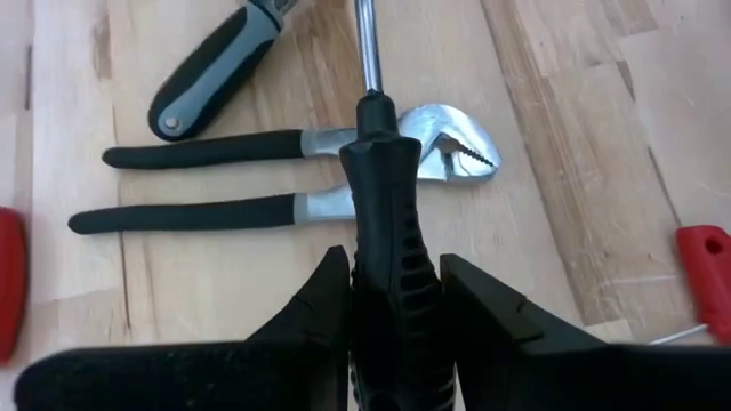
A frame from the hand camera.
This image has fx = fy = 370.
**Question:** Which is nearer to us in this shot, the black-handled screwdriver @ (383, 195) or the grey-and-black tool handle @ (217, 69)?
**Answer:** The black-handled screwdriver

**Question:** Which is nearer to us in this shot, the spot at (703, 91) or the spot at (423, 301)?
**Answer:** The spot at (423, 301)

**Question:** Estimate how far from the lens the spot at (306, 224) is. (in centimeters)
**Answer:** 17.4 centimeters

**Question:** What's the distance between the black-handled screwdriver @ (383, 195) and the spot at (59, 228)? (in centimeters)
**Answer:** 18.1 centimeters

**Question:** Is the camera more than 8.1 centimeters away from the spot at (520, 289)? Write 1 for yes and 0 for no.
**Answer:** 1

